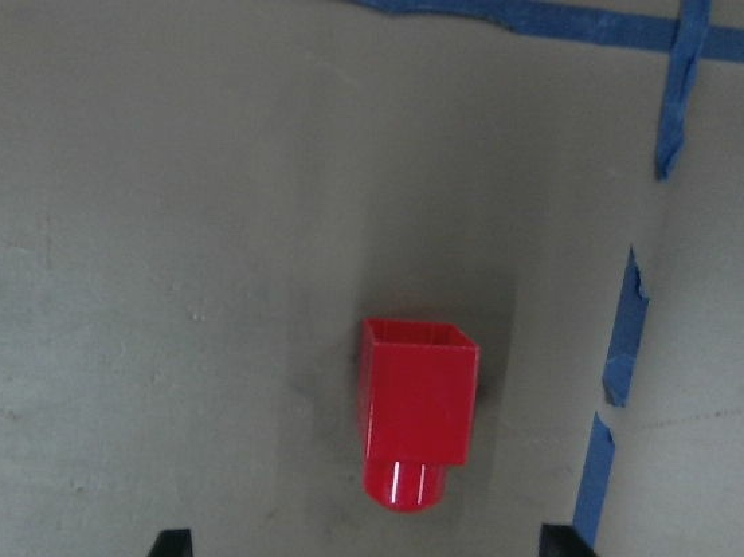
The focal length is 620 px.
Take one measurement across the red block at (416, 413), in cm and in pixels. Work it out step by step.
Real size ~ 6.0 cm
Endpoints: (410, 510), (422, 322)
Apparent size = sqrt((422 - 410)**2 + (510 - 322)**2) = 188 px
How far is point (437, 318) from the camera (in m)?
0.208
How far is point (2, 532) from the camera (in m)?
0.223
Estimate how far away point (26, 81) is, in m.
0.188
